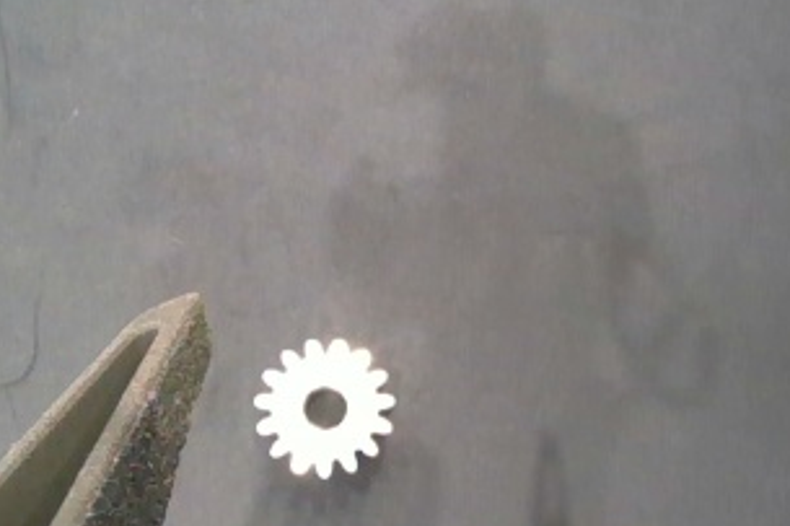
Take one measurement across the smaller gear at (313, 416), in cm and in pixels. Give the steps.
Actual size ≈ 4.8 cm
Opposite edges: (270, 454), (372, 366)
Size in the image = √((372 − 270)² + (454 − 366)²) = 135 px
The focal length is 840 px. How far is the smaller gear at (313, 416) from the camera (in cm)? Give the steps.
Depth = focal length × actual size / size in the image = 840 × 4.8 / 135 = 29.9 cm
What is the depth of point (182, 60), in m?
0.34
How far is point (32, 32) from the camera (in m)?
0.34
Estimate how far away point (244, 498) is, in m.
0.33
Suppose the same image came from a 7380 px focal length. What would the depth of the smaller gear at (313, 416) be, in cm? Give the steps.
Depth = focal length × actual size / size in the image = 7380 × 4.8 / 135 = 262.4 cm
